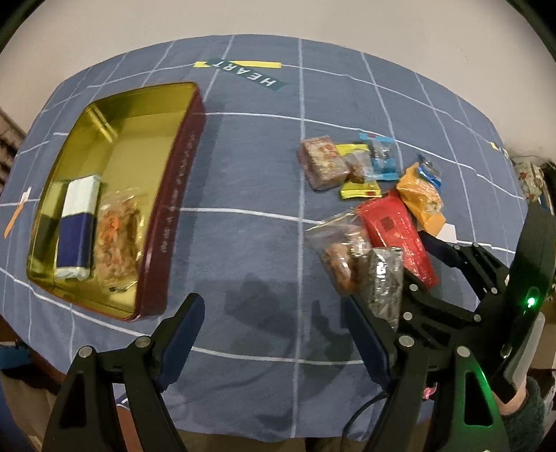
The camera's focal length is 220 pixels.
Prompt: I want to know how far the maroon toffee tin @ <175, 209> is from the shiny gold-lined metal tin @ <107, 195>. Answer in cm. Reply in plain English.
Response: The shiny gold-lined metal tin @ <107, 195> lies at a distance from the maroon toffee tin @ <175, 209> of about 10.0 centimeters.

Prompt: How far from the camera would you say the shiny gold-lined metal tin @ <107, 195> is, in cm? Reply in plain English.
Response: The shiny gold-lined metal tin @ <107, 195> sits 19.1 centimeters from the camera.

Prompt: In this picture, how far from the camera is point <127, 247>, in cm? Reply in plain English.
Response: In this image, the depth of point <127, 247> is roughly 16.9 centimeters.

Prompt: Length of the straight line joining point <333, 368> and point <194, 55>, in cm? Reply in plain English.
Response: From point <333, 368> to point <194, 55> it is 47.8 centimeters.

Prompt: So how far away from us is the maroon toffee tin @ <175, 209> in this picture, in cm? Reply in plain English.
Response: From where the picture was taken, the maroon toffee tin @ <175, 209> is about 18.3 centimeters away.

